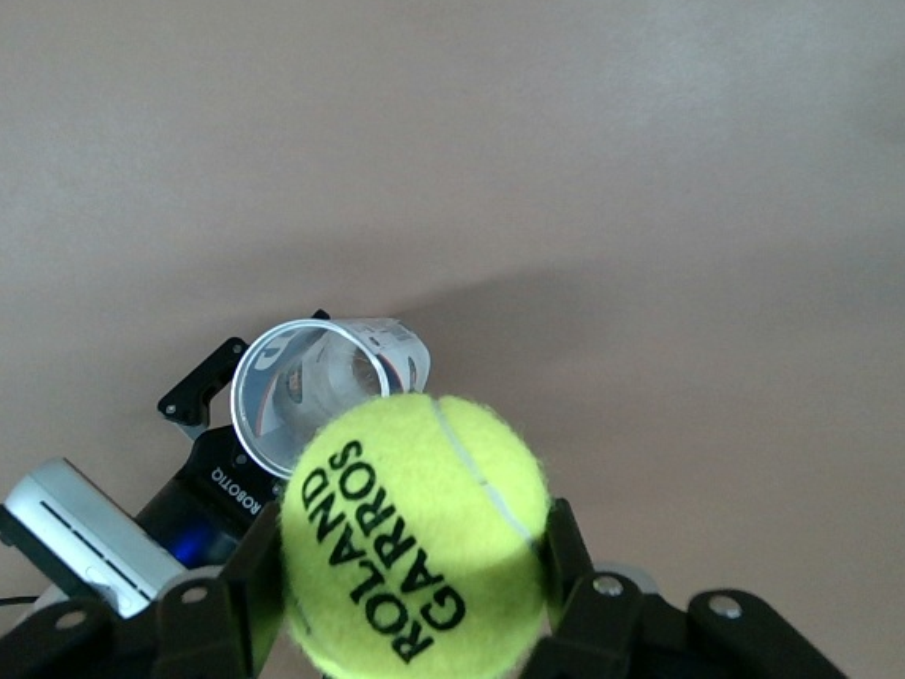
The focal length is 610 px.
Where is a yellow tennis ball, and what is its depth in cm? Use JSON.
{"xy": [418, 551], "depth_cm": 12.0}
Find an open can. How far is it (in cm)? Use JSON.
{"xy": [315, 388], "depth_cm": 36.5}
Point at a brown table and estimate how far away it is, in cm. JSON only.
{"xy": [581, 127], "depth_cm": 44.6}
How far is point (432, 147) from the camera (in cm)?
45.5
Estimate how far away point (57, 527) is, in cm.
25.3
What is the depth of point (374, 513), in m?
0.123
